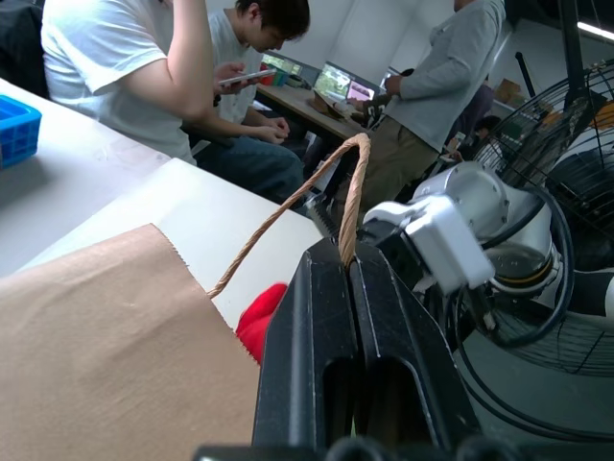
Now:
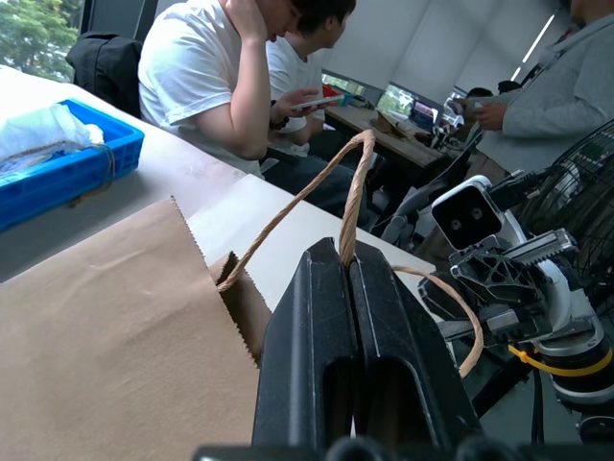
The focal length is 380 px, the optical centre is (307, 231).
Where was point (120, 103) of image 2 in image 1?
[17, 78]
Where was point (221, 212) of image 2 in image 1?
[140, 201]
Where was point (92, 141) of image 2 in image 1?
out of view
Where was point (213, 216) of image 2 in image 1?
[131, 205]
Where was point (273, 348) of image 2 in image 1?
on the gripper
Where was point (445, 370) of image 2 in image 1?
on the gripper
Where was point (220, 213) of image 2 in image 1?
[139, 202]
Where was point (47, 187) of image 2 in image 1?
out of view
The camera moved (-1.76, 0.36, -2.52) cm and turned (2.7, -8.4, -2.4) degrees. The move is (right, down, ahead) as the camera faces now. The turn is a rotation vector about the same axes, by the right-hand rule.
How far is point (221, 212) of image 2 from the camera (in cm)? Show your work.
Same point in image 1: (140, 201)
Lens distortion: small
Corrected for the turn = (140, 201) rotated by (-2.7, 8.4, 2.4) degrees = (204, 215)
Disparity in x = 204 − 221 = -17 px
Pixels from centre = 204 − 307 = -103 px
Depth = (focal length × move right − pixels from centre × move ahead) ÷ disparity = (380 × (-1.76) − (-103) × (-2.52)) ÷ (-17) = (-668.8 − 259.56) ÷ (-17) = -928.36 ÷ (-17) = 54.6 cm
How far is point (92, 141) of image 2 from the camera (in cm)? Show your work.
Same point in image 1: out of view, so can't triangulate
Depth by eye ≈ 45.0 cm
